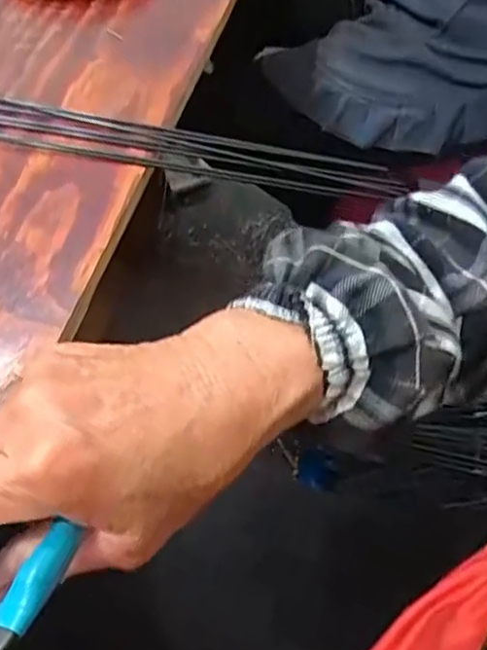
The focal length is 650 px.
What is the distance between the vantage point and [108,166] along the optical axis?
1.422ft

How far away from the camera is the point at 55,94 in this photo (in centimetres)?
48.5

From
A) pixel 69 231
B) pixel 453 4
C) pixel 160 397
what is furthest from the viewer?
pixel 453 4

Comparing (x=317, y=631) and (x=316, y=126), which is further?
(x=316, y=126)

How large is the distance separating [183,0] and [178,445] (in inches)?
18.49

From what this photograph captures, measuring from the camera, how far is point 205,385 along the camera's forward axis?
0.233 meters

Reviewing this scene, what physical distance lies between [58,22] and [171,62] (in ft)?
0.394

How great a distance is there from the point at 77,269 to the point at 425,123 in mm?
555

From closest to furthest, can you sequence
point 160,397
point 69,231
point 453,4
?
point 160,397, point 69,231, point 453,4

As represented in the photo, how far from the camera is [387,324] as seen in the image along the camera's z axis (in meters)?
0.253

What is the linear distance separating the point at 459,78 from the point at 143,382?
67.6cm

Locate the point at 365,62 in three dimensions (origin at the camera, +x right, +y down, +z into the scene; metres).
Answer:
(0.145, -0.312, 0.762)

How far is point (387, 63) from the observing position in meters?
0.764

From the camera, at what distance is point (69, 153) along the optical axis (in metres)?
0.440

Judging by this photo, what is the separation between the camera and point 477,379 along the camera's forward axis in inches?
12.74

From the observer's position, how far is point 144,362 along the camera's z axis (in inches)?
9.46

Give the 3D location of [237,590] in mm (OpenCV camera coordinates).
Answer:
(-4, 170, 429)

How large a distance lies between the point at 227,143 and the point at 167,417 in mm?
280

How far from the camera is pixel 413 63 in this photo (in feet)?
2.480

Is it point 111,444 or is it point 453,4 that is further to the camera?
point 453,4

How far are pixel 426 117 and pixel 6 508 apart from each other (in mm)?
717

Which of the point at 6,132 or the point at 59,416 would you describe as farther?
the point at 6,132

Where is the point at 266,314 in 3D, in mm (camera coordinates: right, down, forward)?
(9, -4, 264)
